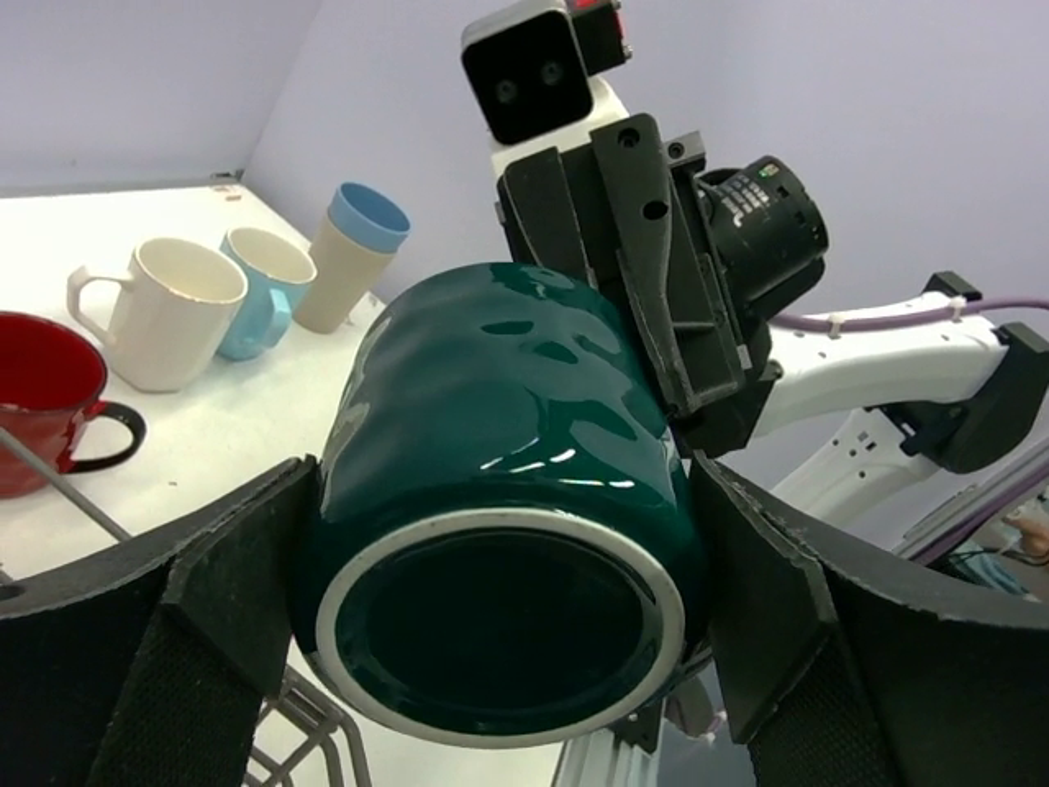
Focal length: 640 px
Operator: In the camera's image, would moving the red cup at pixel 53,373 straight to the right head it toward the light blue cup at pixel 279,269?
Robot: yes
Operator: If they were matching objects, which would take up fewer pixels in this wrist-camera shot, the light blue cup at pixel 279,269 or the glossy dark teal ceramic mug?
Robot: the light blue cup
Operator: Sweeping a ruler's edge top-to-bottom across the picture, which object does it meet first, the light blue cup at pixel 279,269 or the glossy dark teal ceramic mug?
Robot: the light blue cup
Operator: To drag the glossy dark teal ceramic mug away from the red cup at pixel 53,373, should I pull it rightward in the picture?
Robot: yes
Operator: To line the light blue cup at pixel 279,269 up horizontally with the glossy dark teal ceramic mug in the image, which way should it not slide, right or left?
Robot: left
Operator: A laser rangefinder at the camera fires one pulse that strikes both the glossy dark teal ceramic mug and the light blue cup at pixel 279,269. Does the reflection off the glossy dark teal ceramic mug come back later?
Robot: no
